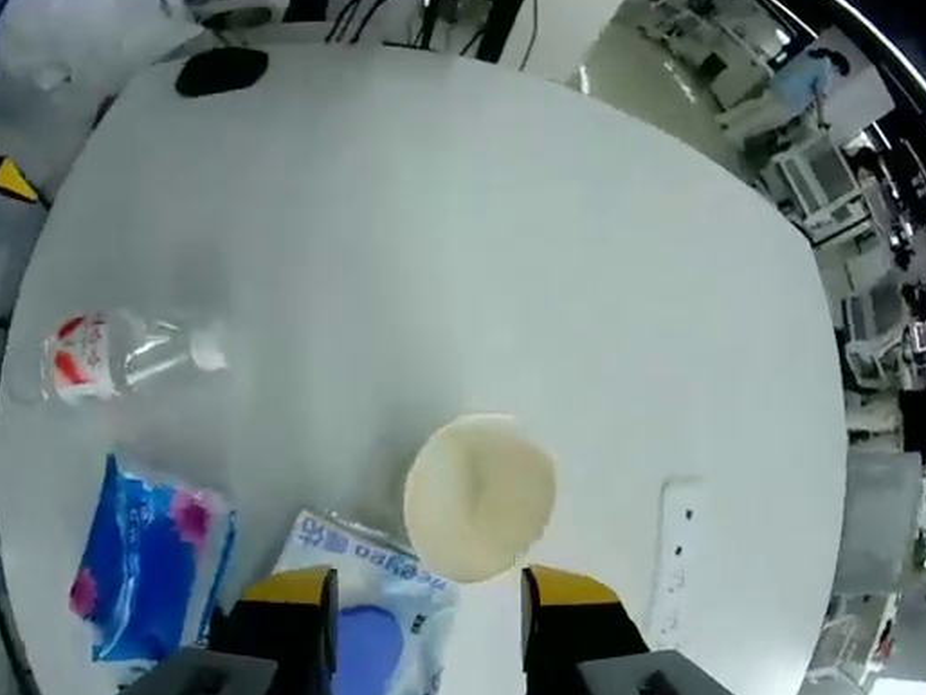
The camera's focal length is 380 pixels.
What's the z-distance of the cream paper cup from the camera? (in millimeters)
about 158mm
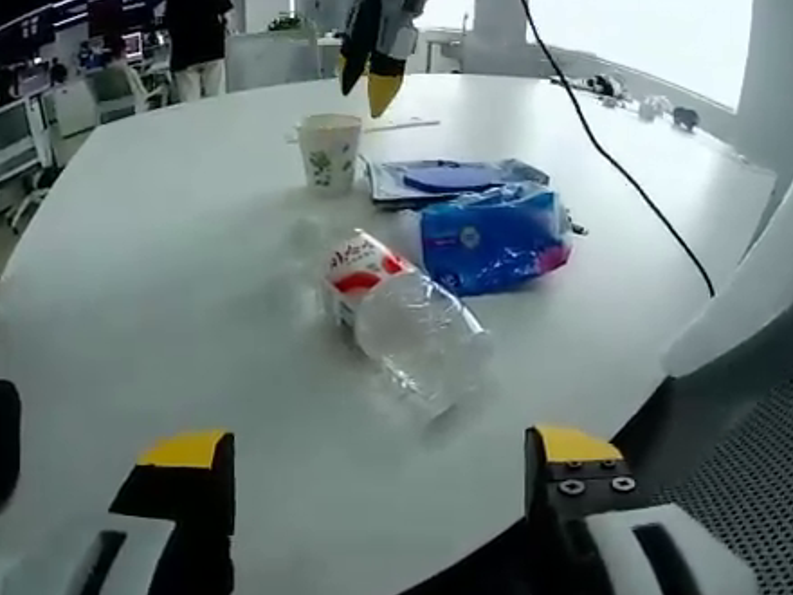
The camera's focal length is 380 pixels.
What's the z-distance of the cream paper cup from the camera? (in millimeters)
about 387mm
